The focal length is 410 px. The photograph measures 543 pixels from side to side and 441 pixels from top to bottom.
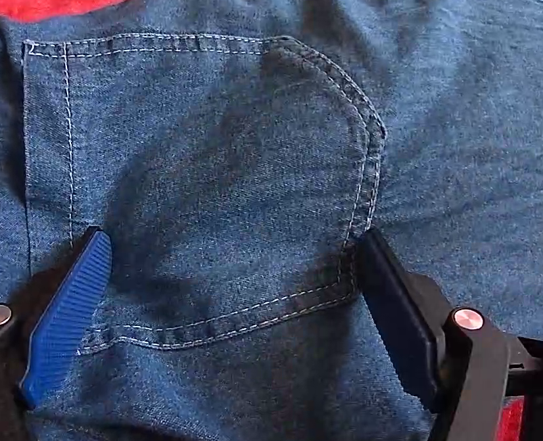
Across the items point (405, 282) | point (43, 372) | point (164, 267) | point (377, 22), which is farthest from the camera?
point (377, 22)

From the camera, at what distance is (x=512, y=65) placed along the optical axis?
0.497 ft

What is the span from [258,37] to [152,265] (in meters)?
0.084

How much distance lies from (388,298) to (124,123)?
9.1 centimetres

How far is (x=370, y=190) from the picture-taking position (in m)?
0.125

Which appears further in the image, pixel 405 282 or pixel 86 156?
pixel 86 156

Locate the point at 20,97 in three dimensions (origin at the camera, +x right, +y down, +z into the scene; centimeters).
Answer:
(-7.8, -3.6, 10.5)

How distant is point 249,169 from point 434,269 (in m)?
0.067

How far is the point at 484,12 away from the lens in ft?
0.529

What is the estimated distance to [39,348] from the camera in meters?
0.068

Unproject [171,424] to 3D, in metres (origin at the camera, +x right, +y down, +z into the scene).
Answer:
(-0.024, 0.055, 0.095)

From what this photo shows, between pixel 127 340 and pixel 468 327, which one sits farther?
pixel 127 340

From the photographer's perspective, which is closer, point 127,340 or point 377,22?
point 127,340

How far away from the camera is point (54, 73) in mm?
107

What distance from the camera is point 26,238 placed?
4.14 inches

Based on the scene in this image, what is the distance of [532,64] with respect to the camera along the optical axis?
154mm

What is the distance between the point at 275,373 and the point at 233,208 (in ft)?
0.160

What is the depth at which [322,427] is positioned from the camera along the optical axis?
104mm

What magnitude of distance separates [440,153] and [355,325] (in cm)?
6.6

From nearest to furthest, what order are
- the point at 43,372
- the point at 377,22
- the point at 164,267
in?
the point at 43,372 → the point at 164,267 → the point at 377,22

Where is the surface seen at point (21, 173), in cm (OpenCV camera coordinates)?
(-7.6, -1.2, 10.7)

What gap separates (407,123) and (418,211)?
0.032m

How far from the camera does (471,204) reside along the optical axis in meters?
0.130
